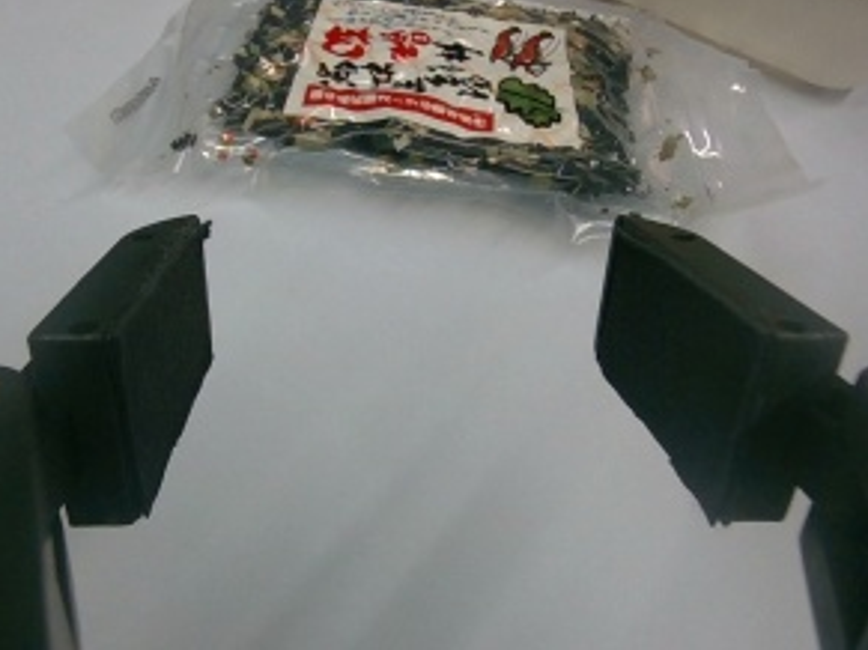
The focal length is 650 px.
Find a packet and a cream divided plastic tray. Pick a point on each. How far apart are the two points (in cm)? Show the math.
Packet: at (383, 76), depth: about 27.6 cm
Cream divided plastic tray: at (815, 1), depth: about 29.3 cm
Difference across the image: about 20.2 cm
Depth difference = 29.3 - 27.6 = 1.7 cm
Total distance = sqrt(difference across the image^2 + depth difference^2) = sqrt(20.2^2 + 1.7^2) = 20.3 cm
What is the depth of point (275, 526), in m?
0.17
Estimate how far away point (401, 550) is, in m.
0.17
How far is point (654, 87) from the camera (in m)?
0.29
